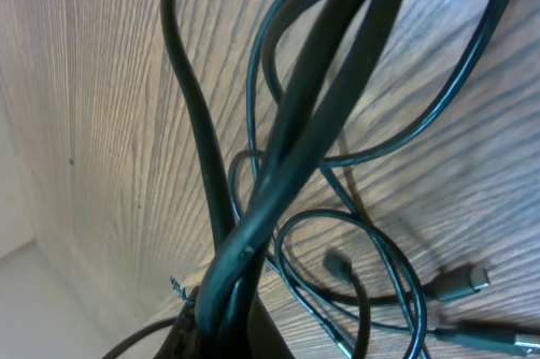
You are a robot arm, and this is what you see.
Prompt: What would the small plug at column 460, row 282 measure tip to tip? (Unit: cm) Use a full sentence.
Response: Measured along its longest side, the small plug at column 460, row 282 is about 3.0 centimetres.

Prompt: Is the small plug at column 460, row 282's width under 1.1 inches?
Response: Yes

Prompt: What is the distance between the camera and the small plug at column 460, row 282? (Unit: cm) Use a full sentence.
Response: From the viewpoint of this photo, the small plug at column 460, row 282 is 16.6 centimetres away.

